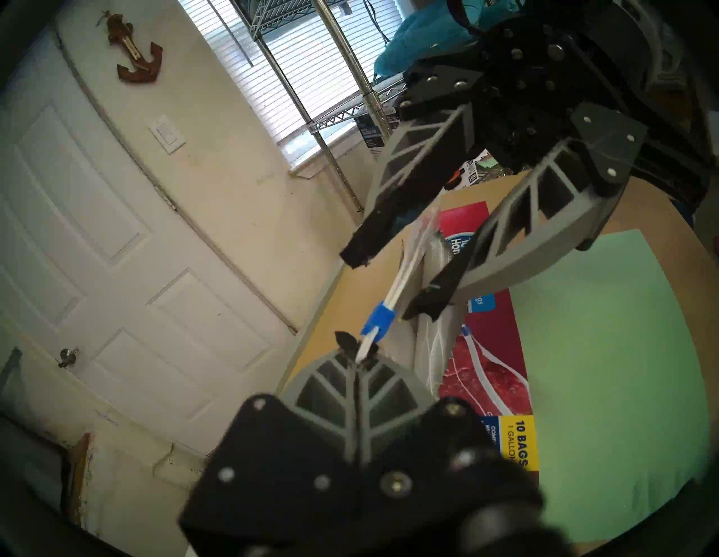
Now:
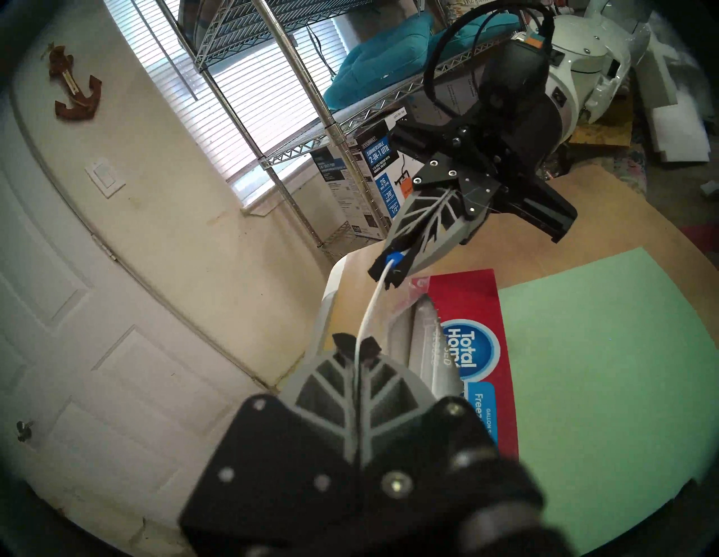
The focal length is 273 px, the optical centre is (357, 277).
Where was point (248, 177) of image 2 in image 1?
[298, 141]
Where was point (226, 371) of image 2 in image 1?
[265, 317]
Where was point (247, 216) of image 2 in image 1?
[294, 177]
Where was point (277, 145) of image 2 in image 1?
[326, 111]
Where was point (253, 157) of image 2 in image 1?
[302, 122]
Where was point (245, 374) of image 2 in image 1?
[282, 322]
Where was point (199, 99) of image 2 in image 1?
[255, 65]
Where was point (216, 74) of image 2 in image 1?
[270, 42]
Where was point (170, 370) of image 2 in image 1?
[217, 311]
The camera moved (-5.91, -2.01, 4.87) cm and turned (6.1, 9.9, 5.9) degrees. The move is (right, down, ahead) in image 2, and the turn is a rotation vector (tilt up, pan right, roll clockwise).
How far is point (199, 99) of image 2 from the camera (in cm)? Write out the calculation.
Same point in image 1: (255, 65)
Lens distortion: too large to triangulate
Depth by eye ≈ 82.4 cm
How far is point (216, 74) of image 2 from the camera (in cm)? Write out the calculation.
Same point in image 1: (270, 42)
Lens distortion: too large to triangulate
Depth by eye ≈ 83.0 cm
